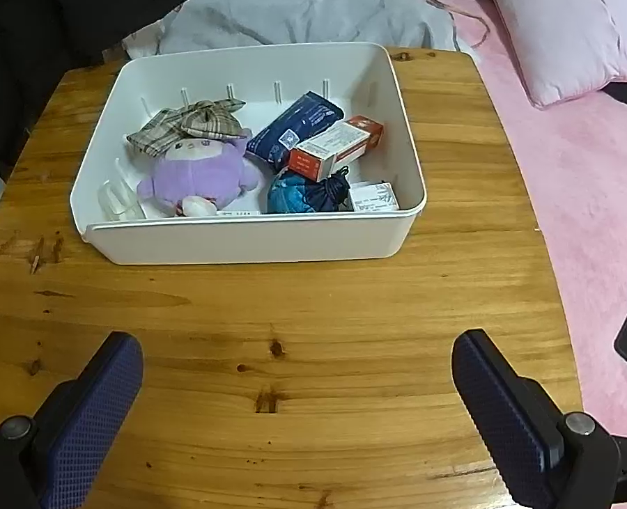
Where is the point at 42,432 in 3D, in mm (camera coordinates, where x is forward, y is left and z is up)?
(70, 55, -38)

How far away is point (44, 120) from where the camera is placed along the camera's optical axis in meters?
0.534

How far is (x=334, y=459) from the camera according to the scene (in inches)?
12.81

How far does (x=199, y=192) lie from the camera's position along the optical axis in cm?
38.6

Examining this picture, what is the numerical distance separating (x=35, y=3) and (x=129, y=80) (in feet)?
0.764

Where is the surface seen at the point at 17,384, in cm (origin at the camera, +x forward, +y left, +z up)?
(34.3, 29.5, -14.1)

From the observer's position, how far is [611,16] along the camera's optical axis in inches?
23.43

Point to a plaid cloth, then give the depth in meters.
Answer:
(189, 127), 0.394 meters

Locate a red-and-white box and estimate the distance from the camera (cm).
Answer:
(338,147), 40.1 cm

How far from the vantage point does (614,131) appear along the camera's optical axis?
0.636 metres

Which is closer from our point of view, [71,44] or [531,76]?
[71,44]

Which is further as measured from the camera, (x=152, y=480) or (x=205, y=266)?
(x=205, y=266)

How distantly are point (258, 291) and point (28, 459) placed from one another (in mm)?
334

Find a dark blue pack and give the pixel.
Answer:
(297, 130)

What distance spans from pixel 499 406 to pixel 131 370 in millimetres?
91

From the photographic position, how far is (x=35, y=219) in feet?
1.451

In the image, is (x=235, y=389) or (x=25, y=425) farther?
(x=235, y=389)

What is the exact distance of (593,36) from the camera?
61.0cm

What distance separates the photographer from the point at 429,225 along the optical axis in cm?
43.0

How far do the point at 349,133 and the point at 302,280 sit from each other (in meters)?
0.159
